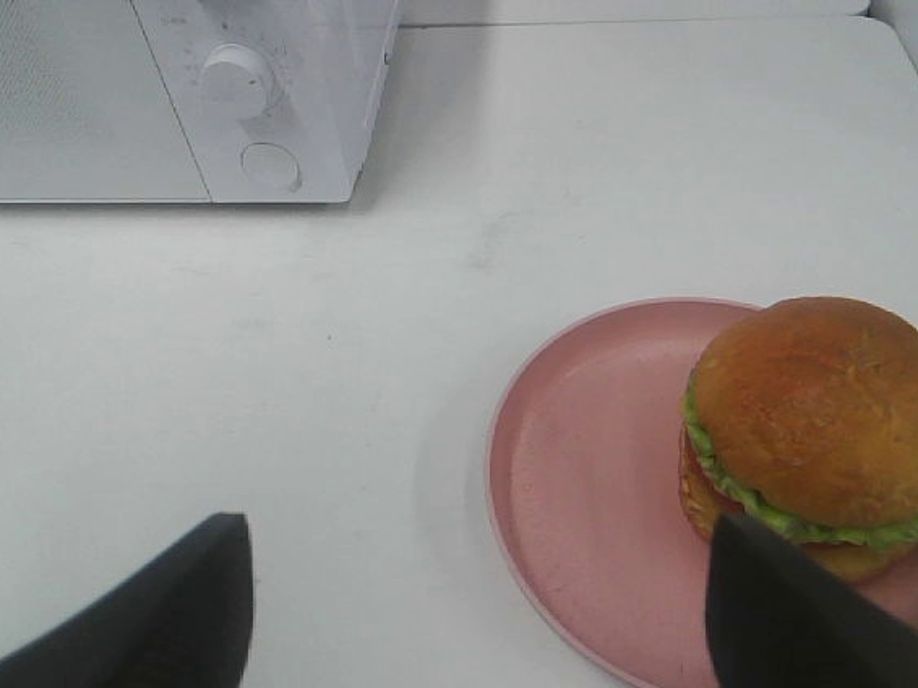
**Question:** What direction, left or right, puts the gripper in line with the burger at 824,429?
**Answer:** Right, I think.

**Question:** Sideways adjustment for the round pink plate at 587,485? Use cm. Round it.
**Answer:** It comes to 6 cm right.

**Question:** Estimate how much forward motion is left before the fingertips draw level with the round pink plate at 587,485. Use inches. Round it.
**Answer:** I'd say 10 in.

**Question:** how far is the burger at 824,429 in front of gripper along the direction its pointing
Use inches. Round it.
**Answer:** The burger at 824,429: 7 in.

